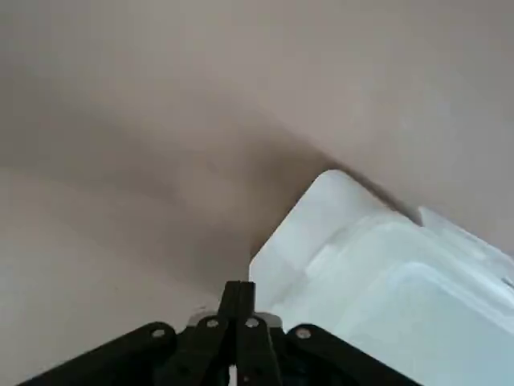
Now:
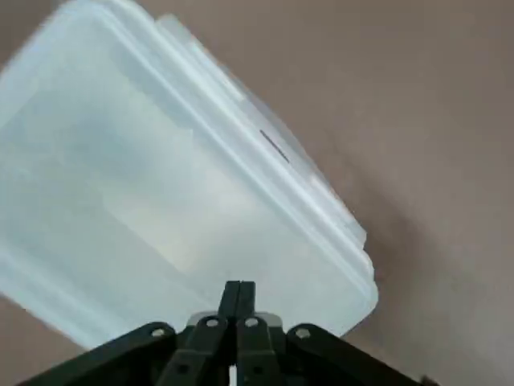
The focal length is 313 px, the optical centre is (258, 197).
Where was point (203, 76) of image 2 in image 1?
[460, 259]
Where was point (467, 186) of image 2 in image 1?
out of view
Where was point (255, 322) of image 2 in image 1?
on the gripper
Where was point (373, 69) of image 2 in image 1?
out of view
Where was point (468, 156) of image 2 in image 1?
out of view
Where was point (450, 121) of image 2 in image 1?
out of view
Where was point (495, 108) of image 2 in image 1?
out of view
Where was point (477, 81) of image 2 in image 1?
out of view
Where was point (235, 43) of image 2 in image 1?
[399, 144]
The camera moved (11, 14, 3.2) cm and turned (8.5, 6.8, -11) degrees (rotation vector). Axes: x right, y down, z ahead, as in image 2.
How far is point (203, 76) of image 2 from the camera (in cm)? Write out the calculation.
In image 1: (460, 259)
Lens distortion: small
Corrected for the turn = (460, 259) rotated by (-8.5, -6.8, 11) degrees = (400, 337)
Parallax in y = 337 - 76 = 261 px
Pixels from centre = 337 - 197 = 140 px
Depth = (focal length × move down - pixels from centre × move ahead) / parallax = (313 × 14 - 140 × 3.2) / 261 = (4382 - 448) / 261 = 3934 / 261 = 15.1 cm
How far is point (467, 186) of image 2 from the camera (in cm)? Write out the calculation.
In image 1: out of view, so can't triangulate
Depth by eye ≈ 31.2 cm
